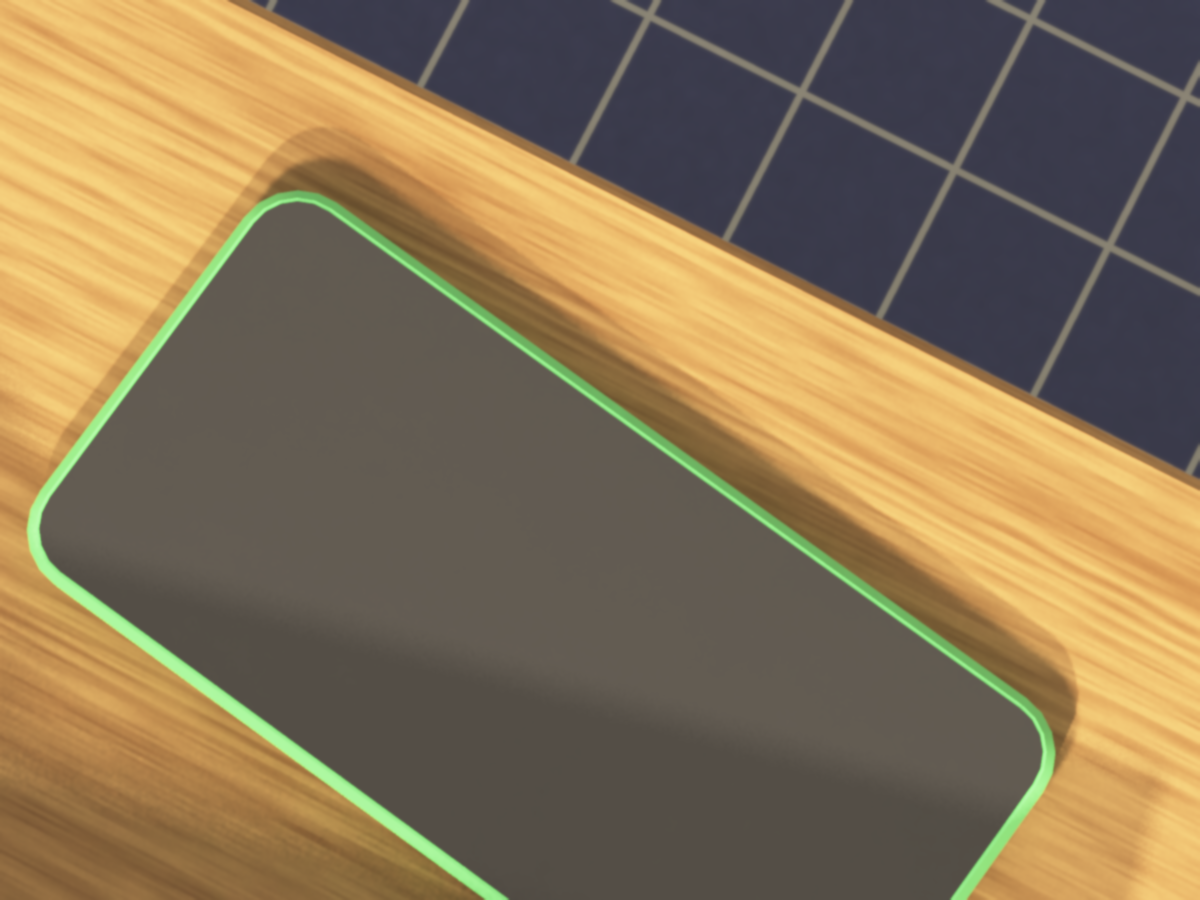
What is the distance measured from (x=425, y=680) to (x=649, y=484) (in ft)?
0.155

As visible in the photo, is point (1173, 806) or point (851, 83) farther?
point (851, 83)

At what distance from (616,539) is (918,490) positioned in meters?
0.050

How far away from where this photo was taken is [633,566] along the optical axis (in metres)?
0.793

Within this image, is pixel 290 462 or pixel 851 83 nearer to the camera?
pixel 290 462

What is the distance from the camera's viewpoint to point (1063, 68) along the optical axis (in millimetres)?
1582

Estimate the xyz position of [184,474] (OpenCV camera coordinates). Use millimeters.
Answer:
(-66, 4, 795)

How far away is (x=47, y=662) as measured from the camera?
31.50 inches

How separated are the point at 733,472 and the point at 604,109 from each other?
0.787m

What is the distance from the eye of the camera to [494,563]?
2.602ft

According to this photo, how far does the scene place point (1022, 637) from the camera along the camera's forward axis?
799mm

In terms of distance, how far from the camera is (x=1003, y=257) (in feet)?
5.165

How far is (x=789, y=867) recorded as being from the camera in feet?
2.581

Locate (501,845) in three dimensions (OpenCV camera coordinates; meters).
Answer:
(-0.016, 0.062, 0.787)

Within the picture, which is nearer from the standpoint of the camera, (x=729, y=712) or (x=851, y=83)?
(x=729, y=712)

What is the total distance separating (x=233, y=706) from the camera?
2.596ft

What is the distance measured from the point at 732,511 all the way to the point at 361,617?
6.1cm

